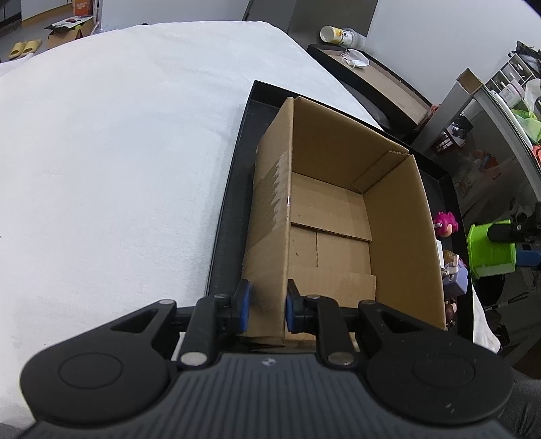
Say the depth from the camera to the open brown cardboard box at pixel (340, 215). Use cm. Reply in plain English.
It's 25.8 cm away.

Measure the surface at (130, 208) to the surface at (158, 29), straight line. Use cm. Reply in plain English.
41.8 cm or so.

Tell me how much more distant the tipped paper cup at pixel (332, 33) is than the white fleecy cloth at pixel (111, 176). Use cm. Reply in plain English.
37.4 cm.

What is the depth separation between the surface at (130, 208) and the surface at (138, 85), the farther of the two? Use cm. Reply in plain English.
The surface at (138, 85) is farther by 7.0 cm.

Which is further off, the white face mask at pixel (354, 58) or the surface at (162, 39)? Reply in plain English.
It's the white face mask at pixel (354, 58).

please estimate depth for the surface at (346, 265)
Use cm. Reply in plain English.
The depth is 23.9 cm.

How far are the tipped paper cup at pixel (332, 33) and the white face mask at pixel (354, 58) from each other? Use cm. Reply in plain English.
Roughly 10.4 cm.

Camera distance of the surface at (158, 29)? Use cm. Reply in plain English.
About 35.3 cm from the camera.

